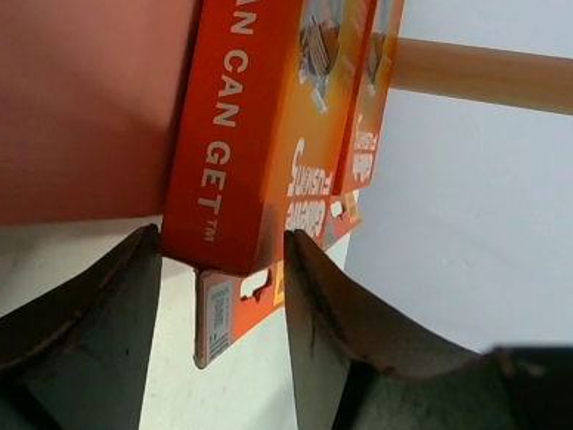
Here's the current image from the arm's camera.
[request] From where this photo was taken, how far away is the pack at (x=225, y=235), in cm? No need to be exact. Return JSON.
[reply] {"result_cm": 14}
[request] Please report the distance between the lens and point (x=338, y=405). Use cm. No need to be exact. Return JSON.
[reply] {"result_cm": 7}
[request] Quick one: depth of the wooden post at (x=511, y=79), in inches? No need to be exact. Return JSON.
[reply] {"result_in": 12}
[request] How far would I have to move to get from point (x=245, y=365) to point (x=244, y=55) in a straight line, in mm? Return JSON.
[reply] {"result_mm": 270}
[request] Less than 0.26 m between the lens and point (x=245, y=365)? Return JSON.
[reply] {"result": false}
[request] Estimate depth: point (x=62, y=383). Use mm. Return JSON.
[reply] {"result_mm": 70}
